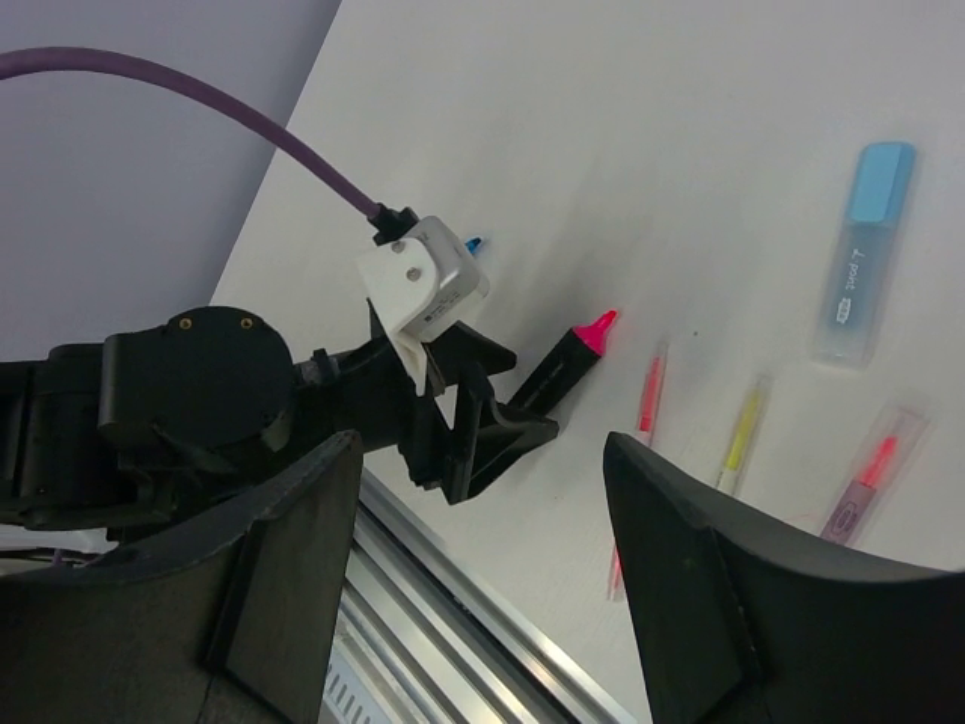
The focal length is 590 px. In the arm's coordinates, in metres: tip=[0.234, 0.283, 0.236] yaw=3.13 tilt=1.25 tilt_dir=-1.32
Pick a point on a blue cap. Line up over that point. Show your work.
Blue cap: at (885, 165)
Where the gripper would land: (731, 496)
Offset right in the picture ≈ 0.099 m
Offset up in the picture ≈ 0.155 m
Picture right, in the arm's axes = (cos(yaw), sin(yaw)) = (cos(3.13), sin(3.13)) = (-1.000, 0.012)
Picture up, in the arm's axes = (-sin(yaw), cos(yaw)) = (-0.012, -1.000)
Move = offset right × picture right + offset up × picture up = 0.099 × (-1.000, 0.012) + 0.155 × (-0.012, -1.000) = (-0.101, -0.154) m
Goal = tip + move = (0.234, 0.283) + (-0.101, -0.154) = (0.133, 0.129) m
Distance to move = √((-0.101)² + (-0.154)²) = 0.184 m
Lined up before the move (within 0.02 m)? 0.184 ≥ 0.02, so no
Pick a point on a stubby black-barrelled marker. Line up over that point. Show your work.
Stubby black-barrelled marker: at (581, 347)
Where the gripper would land: (731, 496)
Offset right in the picture ≈ -0.076 m
Offset up in the picture ≈ 0.095 m
Picture right, in the arm's axes = (cos(yaw), sin(yaw)) = (cos(3.13), sin(3.13)) = (-1.000, 0.012)
Picture up, in the arm's axes = (-sin(yaw), cos(yaw)) = (-0.012, -1.000)
Move = offset right × picture right + offset up × picture up = -0.076 × (-1.000, 0.012) + 0.095 × (-0.012, -1.000) = (0.075, -0.096) m
Goal = tip + move = (0.234, 0.283) + (0.075, -0.096) = (0.309, 0.187) m
Distance to move = √(0.075² + (-0.096)²) = 0.122 m
Lined up before the move (within 0.02 m)? 0.122 ≥ 0.02, so no
